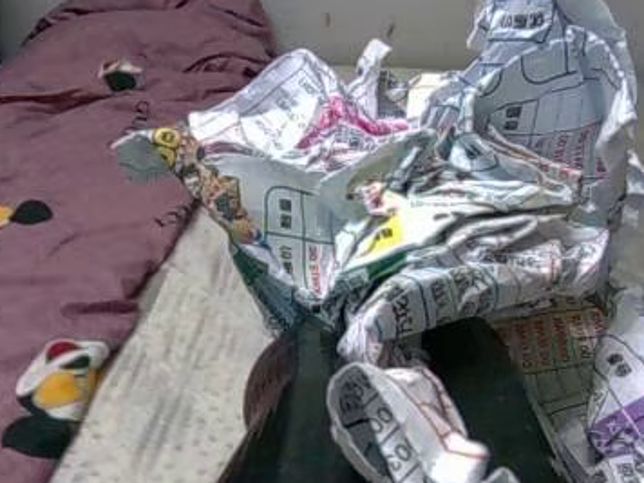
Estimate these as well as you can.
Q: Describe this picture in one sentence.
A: Dark gripper fingers reach toward a pile of crumpled printed paper on a pale surface, with a purplish patterned cloth on the left.
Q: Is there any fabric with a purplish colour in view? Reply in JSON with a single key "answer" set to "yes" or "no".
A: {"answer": "yes"}
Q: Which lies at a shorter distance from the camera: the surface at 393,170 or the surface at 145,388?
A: The surface at 393,170 is closer.
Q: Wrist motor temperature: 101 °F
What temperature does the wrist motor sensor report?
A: The wrist motor sensor reports 101 °F.
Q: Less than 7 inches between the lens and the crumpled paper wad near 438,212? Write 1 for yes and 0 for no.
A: 1
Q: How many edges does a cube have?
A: A cube has 12 edges.
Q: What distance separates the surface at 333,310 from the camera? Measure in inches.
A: I'd say 3 inches.
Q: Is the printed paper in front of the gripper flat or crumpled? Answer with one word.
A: Crumpled
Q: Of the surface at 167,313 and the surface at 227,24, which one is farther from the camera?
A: That would be the surface at 227,24.
